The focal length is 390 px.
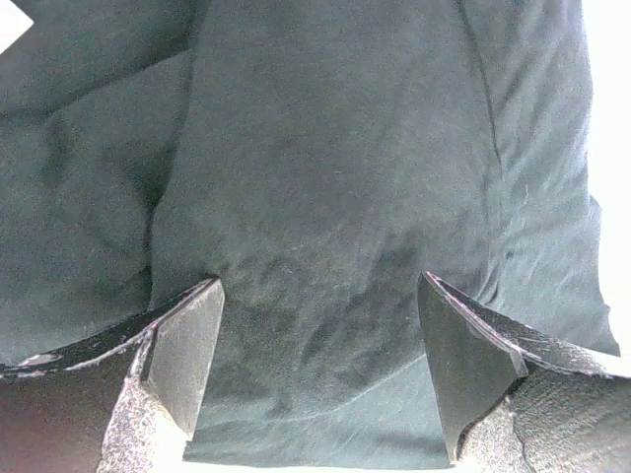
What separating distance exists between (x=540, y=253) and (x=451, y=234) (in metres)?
0.10

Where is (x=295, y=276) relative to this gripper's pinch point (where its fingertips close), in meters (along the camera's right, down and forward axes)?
(-0.009, -0.003, 0.007)

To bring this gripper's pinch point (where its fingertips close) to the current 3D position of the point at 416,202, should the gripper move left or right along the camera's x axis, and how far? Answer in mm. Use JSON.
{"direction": "right", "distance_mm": 44}

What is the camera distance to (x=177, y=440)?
0.10 meters

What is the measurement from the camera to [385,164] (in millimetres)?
156

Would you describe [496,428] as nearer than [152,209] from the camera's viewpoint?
Yes

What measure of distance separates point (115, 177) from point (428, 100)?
119 mm

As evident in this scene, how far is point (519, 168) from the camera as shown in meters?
0.20

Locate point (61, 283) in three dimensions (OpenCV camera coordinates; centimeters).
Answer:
(-8.1, 1.4, 12.0)

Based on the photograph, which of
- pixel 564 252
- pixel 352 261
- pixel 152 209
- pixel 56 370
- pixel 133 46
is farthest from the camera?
pixel 564 252

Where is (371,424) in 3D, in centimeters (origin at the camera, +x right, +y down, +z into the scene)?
(3.2, 11.8, 24.5)

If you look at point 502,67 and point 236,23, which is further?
point 502,67

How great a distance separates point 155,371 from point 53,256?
0.06 meters

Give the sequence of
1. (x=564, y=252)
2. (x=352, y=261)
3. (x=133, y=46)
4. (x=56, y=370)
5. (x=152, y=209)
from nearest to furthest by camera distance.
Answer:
1. (x=56, y=370)
2. (x=133, y=46)
3. (x=152, y=209)
4. (x=352, y=261)
5. (x=564, y=252)

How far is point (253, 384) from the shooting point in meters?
0.17

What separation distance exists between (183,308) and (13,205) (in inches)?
2.19

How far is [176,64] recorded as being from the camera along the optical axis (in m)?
0.11

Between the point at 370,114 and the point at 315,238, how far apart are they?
0.05 m

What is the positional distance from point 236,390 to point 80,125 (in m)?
0.12

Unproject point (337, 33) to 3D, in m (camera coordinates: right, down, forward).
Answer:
(0.006, -0.068, 0.128)

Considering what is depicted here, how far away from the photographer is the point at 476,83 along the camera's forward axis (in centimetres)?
16.6

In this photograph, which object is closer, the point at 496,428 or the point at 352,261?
the point at 496,428

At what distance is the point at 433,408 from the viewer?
0.27 metres

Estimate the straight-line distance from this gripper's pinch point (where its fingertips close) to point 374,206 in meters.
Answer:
0.04

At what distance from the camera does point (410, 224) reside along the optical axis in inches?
6.80

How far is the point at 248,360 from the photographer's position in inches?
6.45

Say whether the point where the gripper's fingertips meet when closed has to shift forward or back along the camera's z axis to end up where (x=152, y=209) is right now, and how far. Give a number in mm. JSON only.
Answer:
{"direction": "back", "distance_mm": 23}
